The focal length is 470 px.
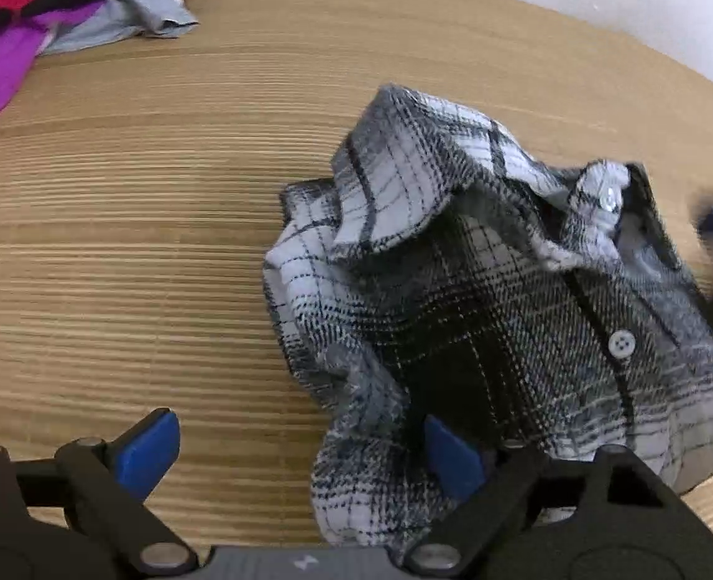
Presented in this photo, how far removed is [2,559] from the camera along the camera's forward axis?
42 millimetres

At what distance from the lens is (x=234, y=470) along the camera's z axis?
0.618 ft

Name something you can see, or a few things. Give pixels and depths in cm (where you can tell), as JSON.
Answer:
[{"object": "crumpled black-and-white plaid shirt", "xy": [496, 289]}, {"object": "wooden table", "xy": [61, 271], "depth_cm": 23.8}]

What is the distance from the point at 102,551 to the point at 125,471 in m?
0.040

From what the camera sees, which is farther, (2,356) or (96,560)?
(2,356)

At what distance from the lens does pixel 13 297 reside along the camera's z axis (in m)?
0.222

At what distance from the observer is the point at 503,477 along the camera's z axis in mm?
83

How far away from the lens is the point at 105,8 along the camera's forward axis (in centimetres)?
37.6

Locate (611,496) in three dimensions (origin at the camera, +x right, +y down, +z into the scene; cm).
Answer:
(5.4, 4.1, 7.9)

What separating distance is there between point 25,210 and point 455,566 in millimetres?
335

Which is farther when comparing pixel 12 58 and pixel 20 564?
pixel 12 58

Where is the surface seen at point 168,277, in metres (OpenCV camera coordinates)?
(-0.103, -0.007, 0.241)

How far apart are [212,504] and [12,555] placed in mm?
144

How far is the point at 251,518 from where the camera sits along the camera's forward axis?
0.580 ft

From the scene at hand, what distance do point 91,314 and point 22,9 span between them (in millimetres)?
355

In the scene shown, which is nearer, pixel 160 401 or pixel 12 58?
pixel 160 401

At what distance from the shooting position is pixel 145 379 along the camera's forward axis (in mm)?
206

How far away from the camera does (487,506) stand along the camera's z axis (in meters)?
0.073
